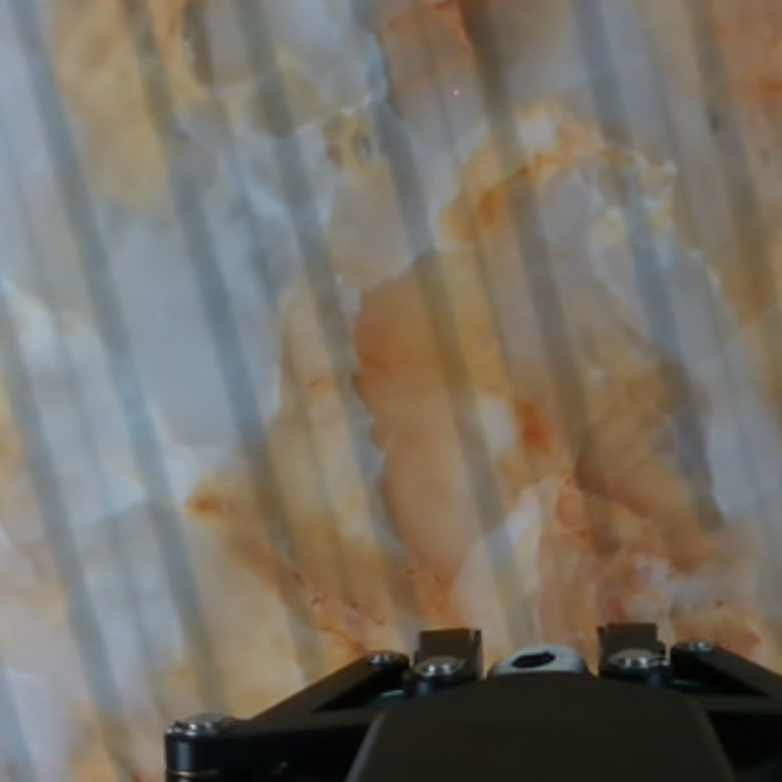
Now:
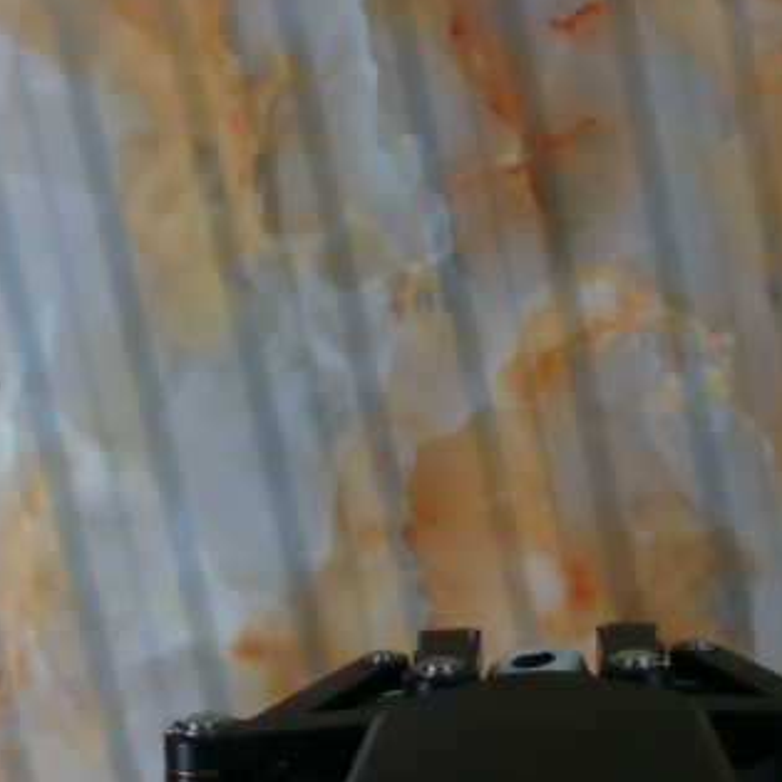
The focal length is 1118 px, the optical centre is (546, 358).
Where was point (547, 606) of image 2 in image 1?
[500, 450]
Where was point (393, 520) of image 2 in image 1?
[342, 369]
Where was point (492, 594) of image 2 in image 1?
[446, 441]
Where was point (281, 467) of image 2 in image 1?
[227, 320]
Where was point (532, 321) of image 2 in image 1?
[471, 160]
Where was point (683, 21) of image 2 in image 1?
out of view
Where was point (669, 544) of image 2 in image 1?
[620, 381]
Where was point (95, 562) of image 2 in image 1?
[47, 424]
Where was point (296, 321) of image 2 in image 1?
[234, 171]
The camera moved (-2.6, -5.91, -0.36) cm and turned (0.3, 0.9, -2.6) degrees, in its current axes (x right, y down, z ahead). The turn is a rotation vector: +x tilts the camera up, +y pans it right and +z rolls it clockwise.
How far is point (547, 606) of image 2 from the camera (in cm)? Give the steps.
Same point in image 1: (500, 450)
Lens distortion: small
With the camera's turn undone = (500, 450) rotated by (-0.3, -0.9, 2.6) degrees = (478, 453)
Shift in y = 453 - 606 = -153 px
Pixels from centre = 453 - 358 = 95 px
Depth = (focal length * move down - pixels from centre * move ahead) / shift = (1118 * (-5.91) - 95 * (-0.36)) / (-153) = (-6607.38 - (-34.2)) / (-153) = -6573.18 / (-153) = 43.0 cm
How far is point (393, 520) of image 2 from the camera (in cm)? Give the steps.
Same point in image 1: (342, 369)
Lens distortion: small
With the camera's turn undone = (342, 369) rotated by (-0.3, -0.9, 2.6) degrees = (323, 365)
Shift in y = 365 - 520 = -155 px
Pixels from centre = 365 - 358 = 7 px
Depth = (focal length * move down - pixels from centre * move ahead) / shift = (1118 * (-5.91) - 7 * (-0.36)) / (-155) = (-6607.38 - (-2.52)) / (-155) = -6604.86 / (-155) = 42.6 cm
